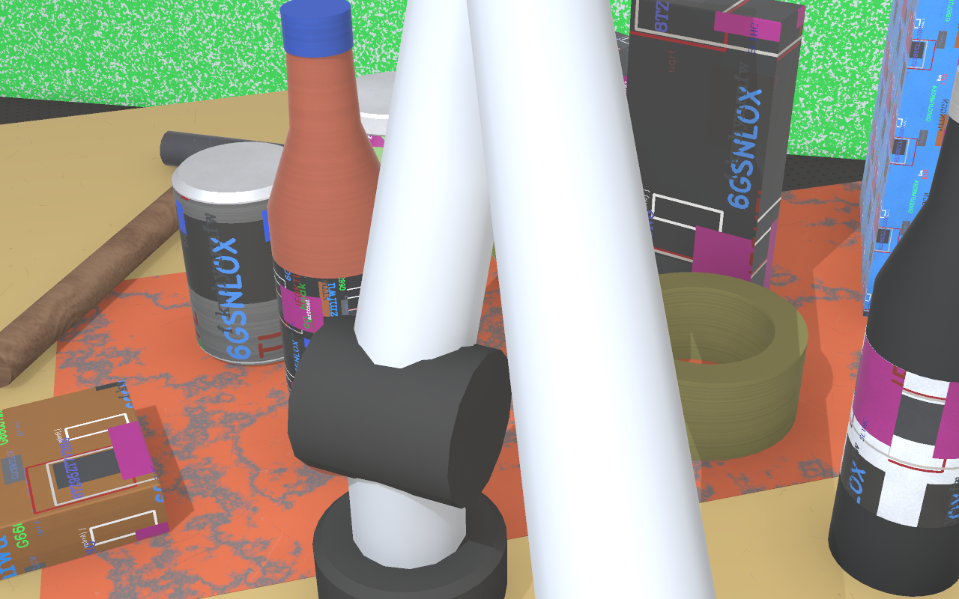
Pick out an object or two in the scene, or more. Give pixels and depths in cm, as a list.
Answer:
- can (230, 250): 64.9 cm
- box (713, 128): 66.7 cm

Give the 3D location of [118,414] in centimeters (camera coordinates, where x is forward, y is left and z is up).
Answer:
(60.3, 18.1, -5.7)

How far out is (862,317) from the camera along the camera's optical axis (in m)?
0.729

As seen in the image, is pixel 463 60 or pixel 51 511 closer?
pixel 463 60

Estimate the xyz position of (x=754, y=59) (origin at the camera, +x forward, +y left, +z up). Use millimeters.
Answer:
(635, -145, 126)

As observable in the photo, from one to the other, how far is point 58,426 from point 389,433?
0.223m

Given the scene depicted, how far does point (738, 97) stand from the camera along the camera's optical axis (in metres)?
0.650

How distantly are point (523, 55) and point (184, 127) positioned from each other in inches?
26.11

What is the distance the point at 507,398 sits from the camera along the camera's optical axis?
0.499 metres

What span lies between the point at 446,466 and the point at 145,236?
407 millimetres

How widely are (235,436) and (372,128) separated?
0.232 m

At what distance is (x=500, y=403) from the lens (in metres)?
0.491

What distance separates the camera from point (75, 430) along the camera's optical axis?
59.3 cm

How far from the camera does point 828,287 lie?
759mm

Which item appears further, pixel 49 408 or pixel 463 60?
pixel 49 408

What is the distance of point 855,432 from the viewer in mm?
517

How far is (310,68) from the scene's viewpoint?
0.512 metres

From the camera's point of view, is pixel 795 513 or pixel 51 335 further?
pixel 51 335
